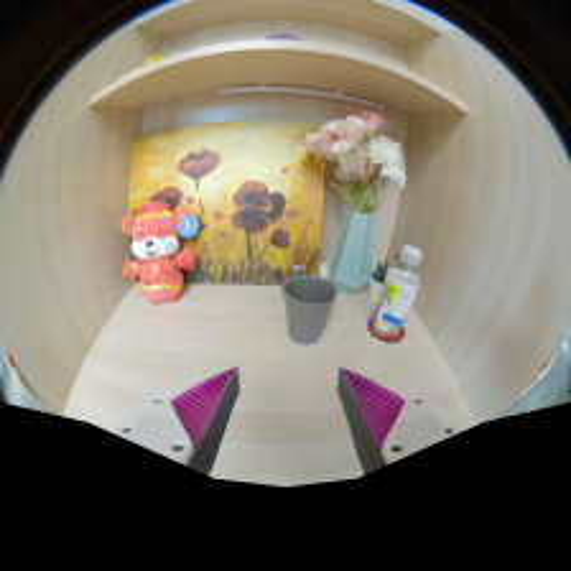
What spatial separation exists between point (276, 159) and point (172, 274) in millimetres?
342

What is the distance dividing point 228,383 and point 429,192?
1.767ft

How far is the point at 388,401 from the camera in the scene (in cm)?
10.0

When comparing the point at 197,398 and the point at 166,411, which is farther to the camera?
the point at 197,398

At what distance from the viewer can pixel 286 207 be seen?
0.481m

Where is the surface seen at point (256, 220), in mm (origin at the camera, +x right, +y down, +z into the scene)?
(-67, -145, 487)

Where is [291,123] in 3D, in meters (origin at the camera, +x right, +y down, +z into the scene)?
(0.013, -0.368, 0.411)

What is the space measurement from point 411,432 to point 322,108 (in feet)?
1.990

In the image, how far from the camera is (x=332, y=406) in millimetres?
289

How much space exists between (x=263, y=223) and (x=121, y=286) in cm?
40.4

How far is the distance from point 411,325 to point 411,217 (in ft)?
0.894

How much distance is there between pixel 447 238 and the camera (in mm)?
363

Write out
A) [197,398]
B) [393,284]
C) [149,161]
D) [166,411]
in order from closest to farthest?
1. [166,411]
2. [197,398]
3. [393,284]
4. [149,161]

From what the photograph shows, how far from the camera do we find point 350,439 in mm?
240

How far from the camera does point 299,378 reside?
333 mm

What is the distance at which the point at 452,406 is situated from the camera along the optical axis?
258 mm

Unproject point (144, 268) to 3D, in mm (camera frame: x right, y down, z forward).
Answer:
(-311, -35, 417)

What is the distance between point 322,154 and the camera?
0.372 meters

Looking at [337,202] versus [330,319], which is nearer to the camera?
[330,319]

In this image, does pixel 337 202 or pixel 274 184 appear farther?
pixel 337 202

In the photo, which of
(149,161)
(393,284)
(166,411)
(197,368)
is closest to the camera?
(166,411)

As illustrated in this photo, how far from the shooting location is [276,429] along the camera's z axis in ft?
0.838

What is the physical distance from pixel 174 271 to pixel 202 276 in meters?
0.085
